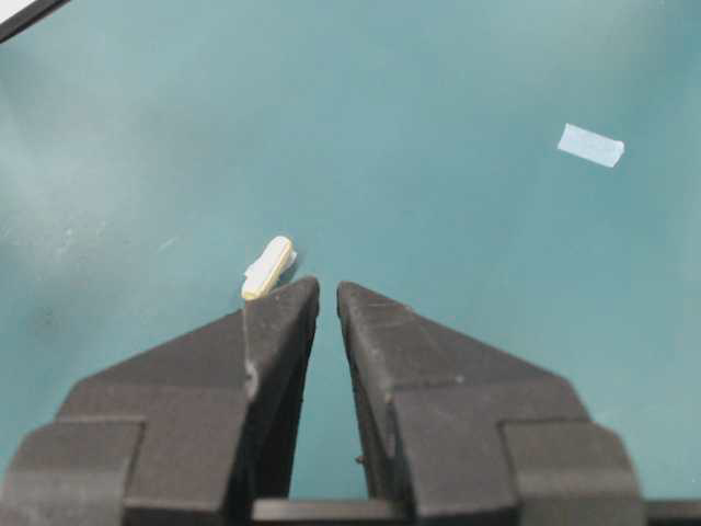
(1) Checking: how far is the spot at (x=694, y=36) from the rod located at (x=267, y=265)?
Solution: 292 millimetres
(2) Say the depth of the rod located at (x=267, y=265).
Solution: Estimated at 225 millimetres.
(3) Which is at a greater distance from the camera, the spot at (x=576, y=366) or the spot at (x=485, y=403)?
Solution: The spot at (x=576, y=366).
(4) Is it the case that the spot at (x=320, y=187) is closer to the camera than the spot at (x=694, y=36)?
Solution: yep
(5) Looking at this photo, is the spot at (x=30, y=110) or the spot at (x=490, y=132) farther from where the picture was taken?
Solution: Probably the spot at (x=490, y=132).
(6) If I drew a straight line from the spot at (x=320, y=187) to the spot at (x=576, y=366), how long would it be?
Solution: I get 109 millimetres.
